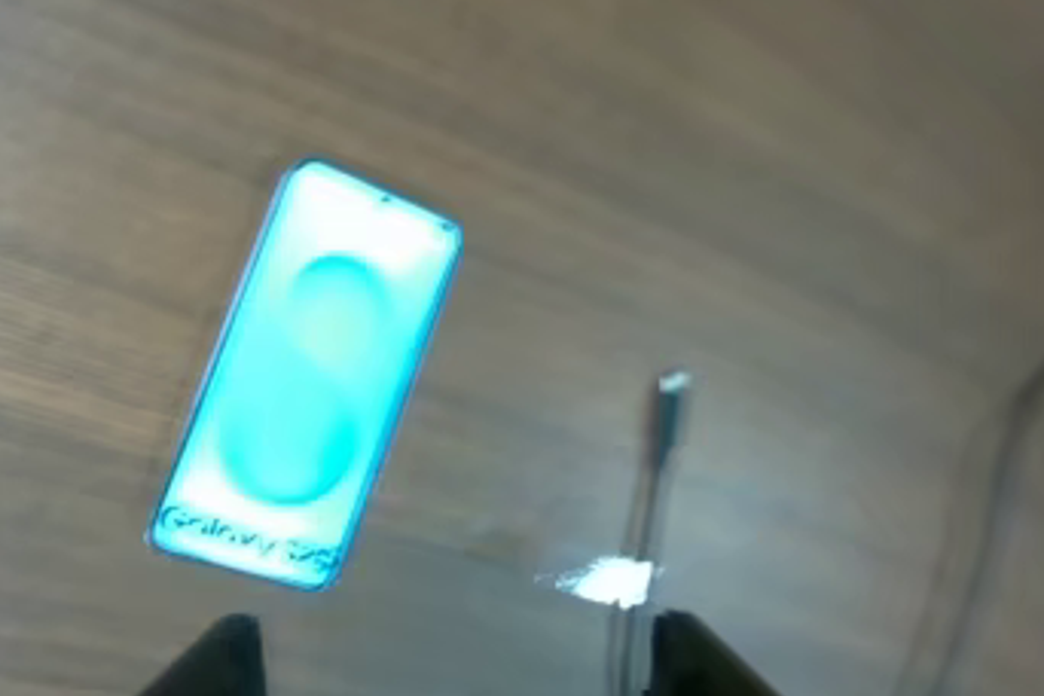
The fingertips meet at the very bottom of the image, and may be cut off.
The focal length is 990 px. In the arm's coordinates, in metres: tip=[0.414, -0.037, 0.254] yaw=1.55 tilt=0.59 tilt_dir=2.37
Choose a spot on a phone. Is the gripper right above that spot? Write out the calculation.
Phone: at (337, 297)
Spot straight below the gripper: (138, 380)
Error right in the picture ≈ 0.067 m
Error up in the picture ≈ 0.028 m
Picture right, in the arm's axes = (cos(yaw), sin(yaw)) = (cos(1.55), sin(1.55)) = (0.021, 1.000)
Picture up, in the arm's axes = (-sin(yaw), cos(yaw)) = (-1.000, 0.021)
Move = error right * picture right + error up * picture up = 0.067 * (0.021, 1.000) + 0.028 * (-1.000, 0.021) = (-0.027, 0.068) m
Goal = tip + move = (0.414, -0.037) + (-0.027, 0.068) = (0.387, 0.031) m
Distance to move = sqrt((-0.027)^2 + 0.068^2) = 0.073 m
Lined up (within 0.02 m)? 0.073 >= 0.02, so no
